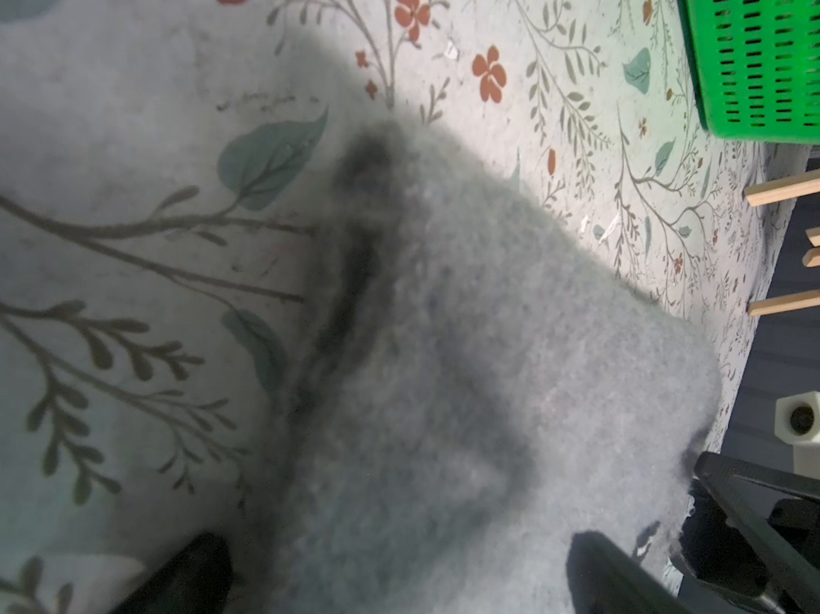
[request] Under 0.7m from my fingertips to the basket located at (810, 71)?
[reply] yes
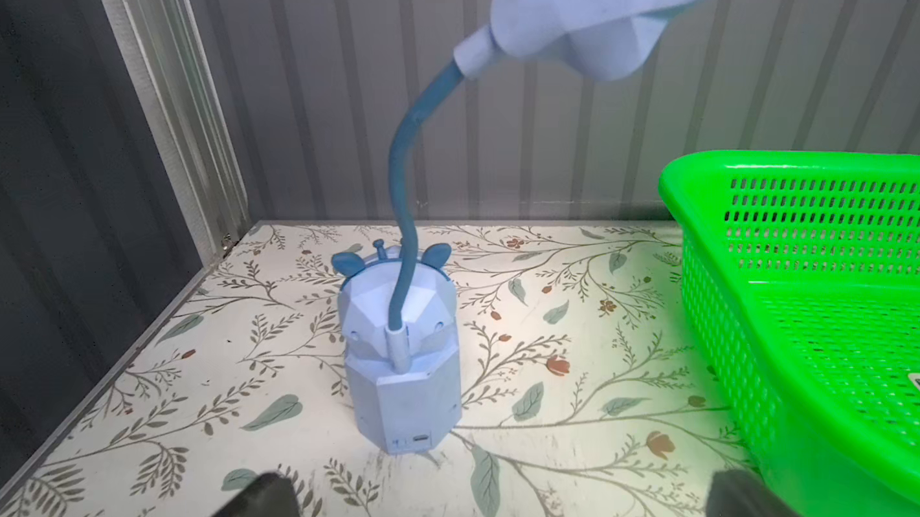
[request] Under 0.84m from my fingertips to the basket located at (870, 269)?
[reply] yes
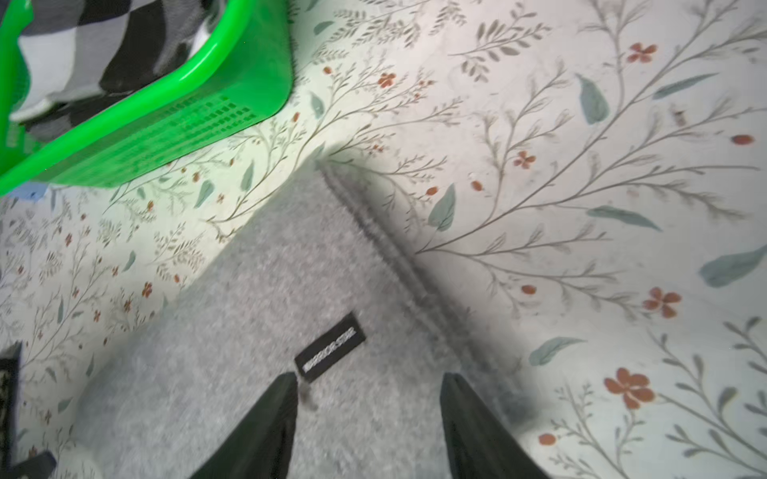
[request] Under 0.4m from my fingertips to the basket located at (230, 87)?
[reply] yes
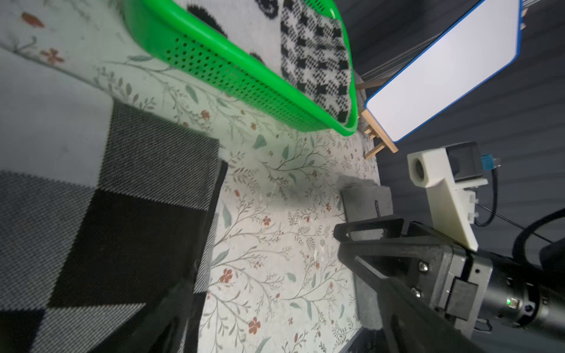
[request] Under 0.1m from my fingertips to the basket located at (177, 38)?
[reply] no
